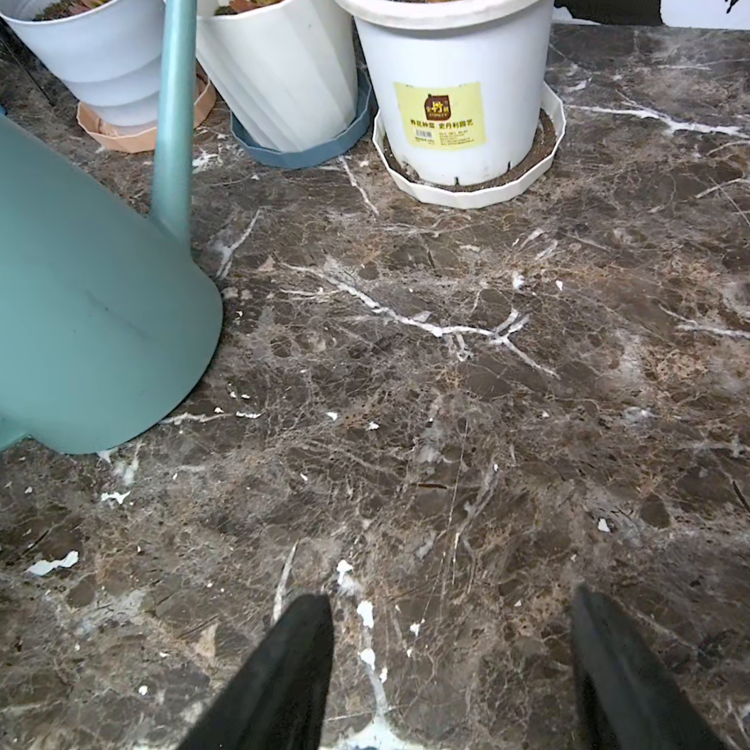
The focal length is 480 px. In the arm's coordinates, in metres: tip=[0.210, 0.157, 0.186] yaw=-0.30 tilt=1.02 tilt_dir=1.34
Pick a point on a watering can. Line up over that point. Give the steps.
Watering can: pixel (51, 298)
Going straight down, the gripper lands at: (487, 638)
Offset right in the picture ≈ -0.213 m
Offset up in the picture ≈ 0.136 m
Picture right, in the arm's axes = (cos(yaw), sin(yaw)) = (cos(-0.30), sin(-0.30)) = (0.955, -0.296)
Picture up, in the arm's axes = (-sin(yaw), cos(yaw)) = (0.296, 0.955)
Move = offset right × picture right + offset up × picture up = -0.213 × (0.955, -0.296) + 0.136 × (0.296, 0.955) = (-0.163, 0.193) m
New position = tip + move = (0.210, 0.157) + (-0.163, 0.193) = (0.047, 0.350) m
Length of the move = √((-0.163)² + 0.193²) = 0.253 m
Lined up to begin with (within 0.02 m)? 0.253 ≥ 0.02, so no
